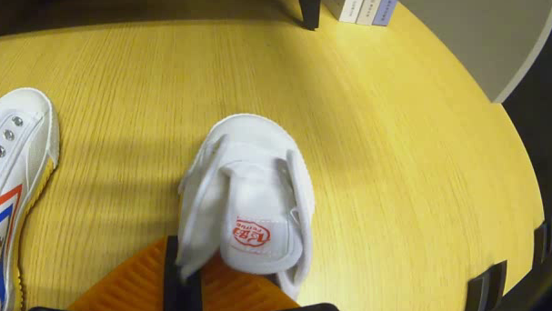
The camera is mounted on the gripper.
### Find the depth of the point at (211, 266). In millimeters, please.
120 mm

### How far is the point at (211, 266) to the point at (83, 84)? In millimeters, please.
233 mm

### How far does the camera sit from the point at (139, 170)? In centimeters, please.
20.1 cm

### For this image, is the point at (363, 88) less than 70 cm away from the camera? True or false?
true

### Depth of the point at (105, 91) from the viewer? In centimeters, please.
22.9 cm

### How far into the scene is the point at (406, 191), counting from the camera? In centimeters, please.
25.4 cm

